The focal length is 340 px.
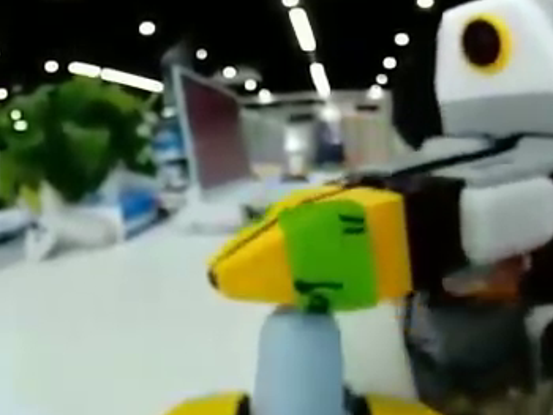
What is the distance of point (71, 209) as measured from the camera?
44.1cm

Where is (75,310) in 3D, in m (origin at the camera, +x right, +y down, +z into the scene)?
(-0.164, 0.076, 0.226)

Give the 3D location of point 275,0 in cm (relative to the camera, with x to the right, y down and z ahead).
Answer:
(-7.7, -252.9, 355.4)

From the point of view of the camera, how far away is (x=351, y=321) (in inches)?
7.62

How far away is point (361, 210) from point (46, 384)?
0.592 feet

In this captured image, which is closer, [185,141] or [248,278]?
[248,278]

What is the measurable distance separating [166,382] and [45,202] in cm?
43.8

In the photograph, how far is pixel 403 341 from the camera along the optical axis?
0.165 metres

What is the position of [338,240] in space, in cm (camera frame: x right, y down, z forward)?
(1.5, 0.8, 7.8)

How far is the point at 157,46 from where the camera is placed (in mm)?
4440

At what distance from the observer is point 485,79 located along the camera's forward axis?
0.121 metres

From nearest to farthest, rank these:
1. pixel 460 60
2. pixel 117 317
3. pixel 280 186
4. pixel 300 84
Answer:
pixel 460 60 → pixel 117 317 → pixel 280 186 → pixel 300 84

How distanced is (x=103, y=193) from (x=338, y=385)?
0.486 metres

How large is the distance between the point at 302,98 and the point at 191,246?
5420 millimetres

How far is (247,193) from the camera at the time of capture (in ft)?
2.225

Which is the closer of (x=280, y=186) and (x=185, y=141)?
(x=185, y=141)

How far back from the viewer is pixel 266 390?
0.071 m

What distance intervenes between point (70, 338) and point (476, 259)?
0.753 feet

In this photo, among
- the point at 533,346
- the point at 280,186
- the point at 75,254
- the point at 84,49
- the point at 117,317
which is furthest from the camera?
the point at 84,49

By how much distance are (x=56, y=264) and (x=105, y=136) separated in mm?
189

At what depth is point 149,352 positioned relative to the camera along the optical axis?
0.169 metres

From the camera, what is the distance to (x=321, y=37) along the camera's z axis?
179.74 inches

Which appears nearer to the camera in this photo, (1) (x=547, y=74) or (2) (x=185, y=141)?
(1) (x=547, y=74)
